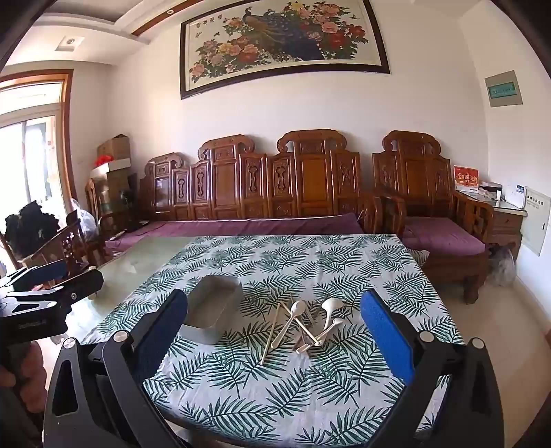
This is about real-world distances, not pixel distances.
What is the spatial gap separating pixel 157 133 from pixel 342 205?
1847 millimetres

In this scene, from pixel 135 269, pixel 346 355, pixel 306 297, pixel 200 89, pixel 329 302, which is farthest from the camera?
pixel 200 89

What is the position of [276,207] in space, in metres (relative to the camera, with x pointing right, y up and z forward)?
(0.015, 0.185, 1.574)

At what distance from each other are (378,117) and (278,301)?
1498 millimetres

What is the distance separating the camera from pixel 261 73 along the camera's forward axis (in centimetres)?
133.4

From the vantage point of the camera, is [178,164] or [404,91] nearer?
[404,91]

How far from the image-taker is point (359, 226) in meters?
1.224

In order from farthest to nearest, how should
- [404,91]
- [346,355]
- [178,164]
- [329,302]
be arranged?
1. [178,164]
2. [404,91]
3. [329,302]
4. [346,355]

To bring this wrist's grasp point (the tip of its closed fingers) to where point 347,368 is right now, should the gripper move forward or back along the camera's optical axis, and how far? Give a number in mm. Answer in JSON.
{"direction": "forward", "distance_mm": 190}

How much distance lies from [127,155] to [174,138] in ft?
2.248

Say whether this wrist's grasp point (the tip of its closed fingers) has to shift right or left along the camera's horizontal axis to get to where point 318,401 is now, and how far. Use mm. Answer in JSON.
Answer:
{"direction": "right", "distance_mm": 73}

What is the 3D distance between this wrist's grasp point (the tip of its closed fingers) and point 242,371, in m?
0.315

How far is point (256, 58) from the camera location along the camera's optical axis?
4.205 feet

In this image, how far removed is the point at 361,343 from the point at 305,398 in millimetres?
165

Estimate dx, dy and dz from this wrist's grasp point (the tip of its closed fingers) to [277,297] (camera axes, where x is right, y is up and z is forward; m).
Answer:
(0.008, -0.138, 0.422)

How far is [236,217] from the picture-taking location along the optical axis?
5.465 ft

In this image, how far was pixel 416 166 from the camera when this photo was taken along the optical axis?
1263mm

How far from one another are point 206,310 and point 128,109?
2467 millimetres

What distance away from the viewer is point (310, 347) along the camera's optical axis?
37.5cm

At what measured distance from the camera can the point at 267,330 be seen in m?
0.443

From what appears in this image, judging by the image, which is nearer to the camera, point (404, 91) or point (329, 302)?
point (329, 302)

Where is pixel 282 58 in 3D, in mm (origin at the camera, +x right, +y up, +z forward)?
(64, 1367, 1248)

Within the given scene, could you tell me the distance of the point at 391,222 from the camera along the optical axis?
1.018 metres

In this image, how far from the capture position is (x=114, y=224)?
5.162 feet

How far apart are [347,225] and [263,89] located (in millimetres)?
1214

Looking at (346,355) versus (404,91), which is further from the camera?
(404,91)

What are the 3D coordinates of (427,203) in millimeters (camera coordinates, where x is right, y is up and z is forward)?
(1146, 217, 1272)
